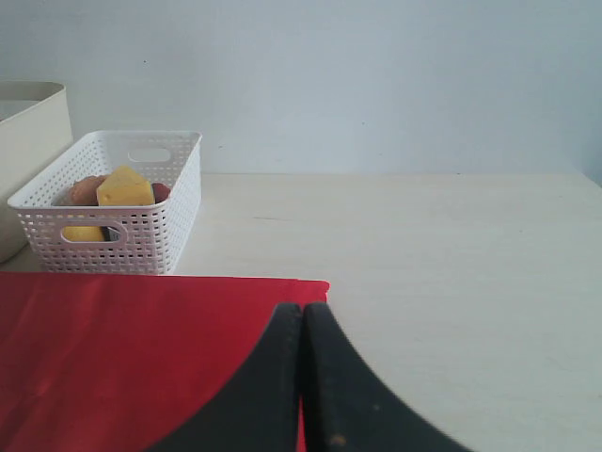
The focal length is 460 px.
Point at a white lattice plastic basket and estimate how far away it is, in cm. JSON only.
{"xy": [153, 231], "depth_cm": 43.6}
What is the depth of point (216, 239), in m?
0.54
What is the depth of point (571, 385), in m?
0.36
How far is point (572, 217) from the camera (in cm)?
58.4
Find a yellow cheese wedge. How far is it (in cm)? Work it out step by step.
Location: (124, 187)
Edge pixels: (100, 185), (150, 185)
Apparent span = 150 - 100 = 50 px
Real span ≈ 4.9 cm
Distance from the camera = focal length * real span / apparent span = 460 * 4.9 / 50 = 45.1 cm
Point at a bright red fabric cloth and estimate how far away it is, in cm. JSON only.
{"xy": [111, 360], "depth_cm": 36.5}
